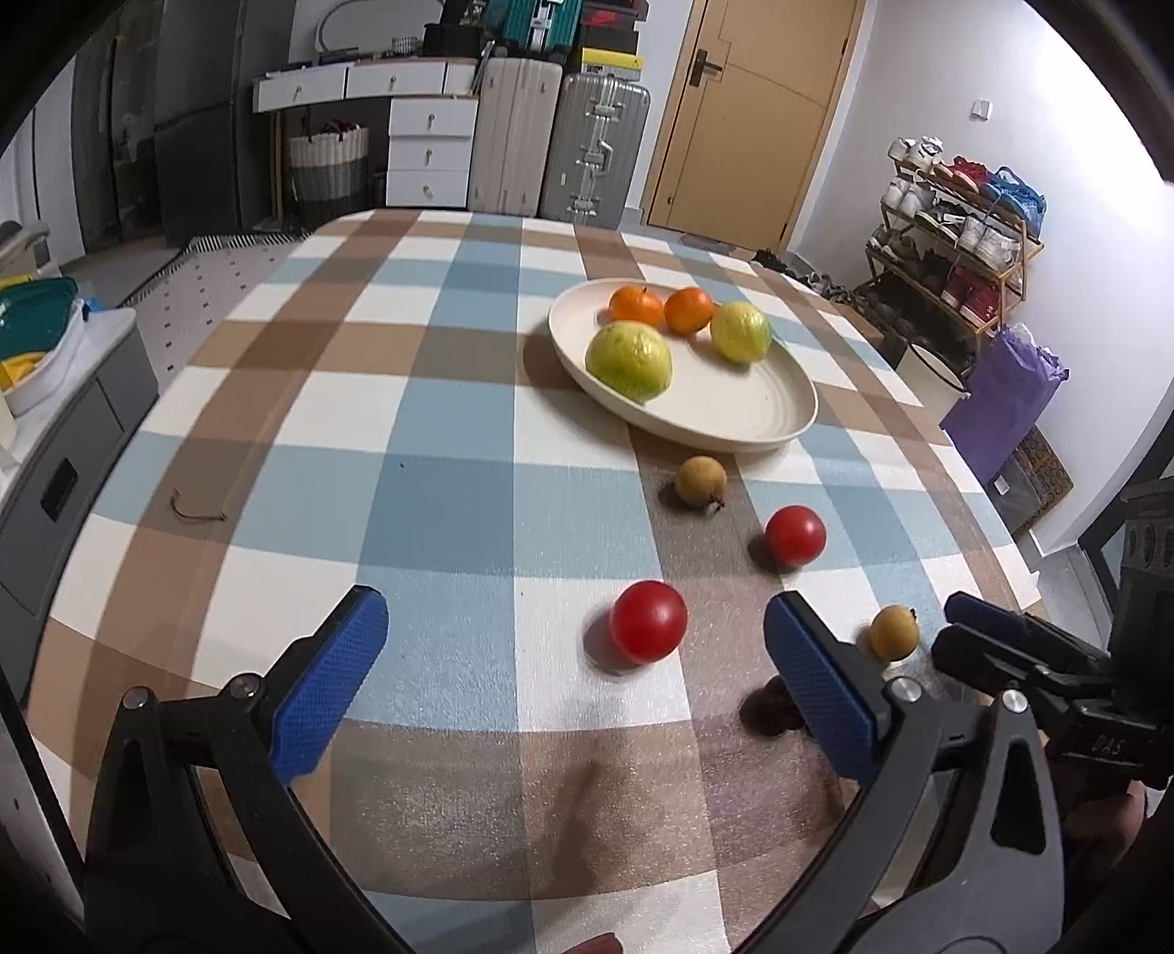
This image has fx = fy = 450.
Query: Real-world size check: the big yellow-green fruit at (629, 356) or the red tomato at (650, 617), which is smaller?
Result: red tomato
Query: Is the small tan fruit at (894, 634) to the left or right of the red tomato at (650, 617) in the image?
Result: right
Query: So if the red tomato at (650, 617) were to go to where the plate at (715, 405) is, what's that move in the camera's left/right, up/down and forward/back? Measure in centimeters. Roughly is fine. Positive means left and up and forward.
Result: [-7, 9, 14]
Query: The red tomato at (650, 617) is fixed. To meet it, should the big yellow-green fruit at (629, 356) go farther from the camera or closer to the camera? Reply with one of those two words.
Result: closer
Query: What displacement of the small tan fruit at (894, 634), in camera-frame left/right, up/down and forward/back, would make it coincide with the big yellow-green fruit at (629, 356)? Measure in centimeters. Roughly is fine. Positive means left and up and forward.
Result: [12, 14, 7]
